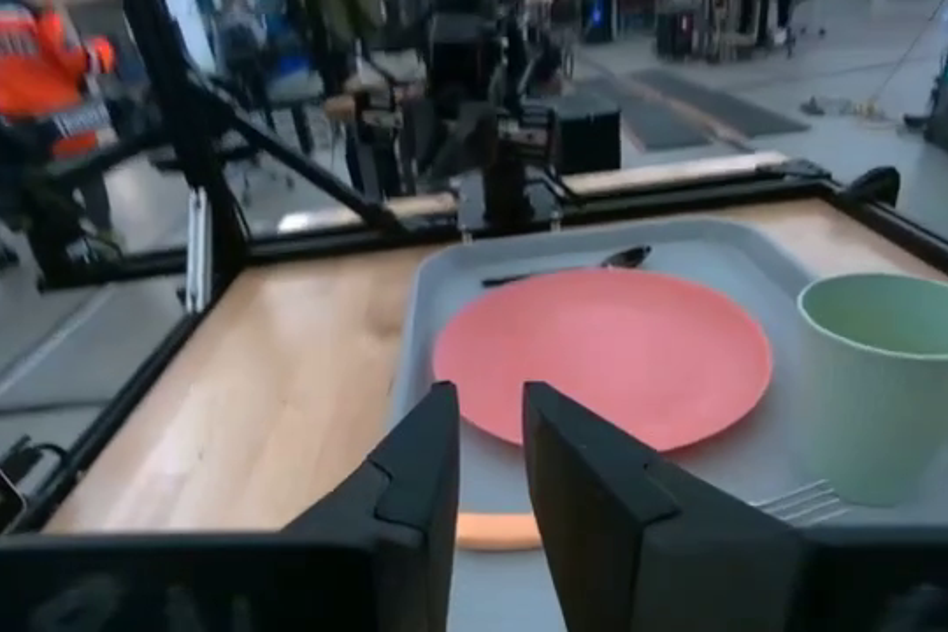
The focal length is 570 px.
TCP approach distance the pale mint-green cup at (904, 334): 183 millimetres
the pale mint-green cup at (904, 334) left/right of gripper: Right
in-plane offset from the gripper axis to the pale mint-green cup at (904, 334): Right by 235 millimetres, then down by 58 millimetres
